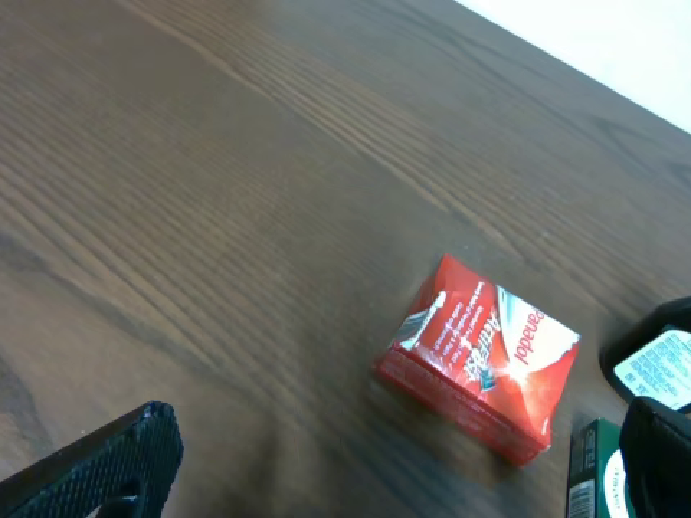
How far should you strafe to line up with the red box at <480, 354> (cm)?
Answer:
right: 4.4
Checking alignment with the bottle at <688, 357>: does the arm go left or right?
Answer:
right
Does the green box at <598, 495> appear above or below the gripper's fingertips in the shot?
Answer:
below
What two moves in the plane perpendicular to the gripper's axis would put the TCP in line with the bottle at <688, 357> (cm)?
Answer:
right: 15.1, down: 7.3
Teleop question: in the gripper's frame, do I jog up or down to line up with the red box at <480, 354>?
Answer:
down
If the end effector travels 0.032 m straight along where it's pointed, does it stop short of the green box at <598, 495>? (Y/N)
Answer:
Y
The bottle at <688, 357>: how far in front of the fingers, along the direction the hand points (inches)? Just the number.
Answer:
4.6
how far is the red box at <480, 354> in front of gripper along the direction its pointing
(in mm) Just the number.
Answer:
106
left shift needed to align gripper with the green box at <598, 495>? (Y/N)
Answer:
N
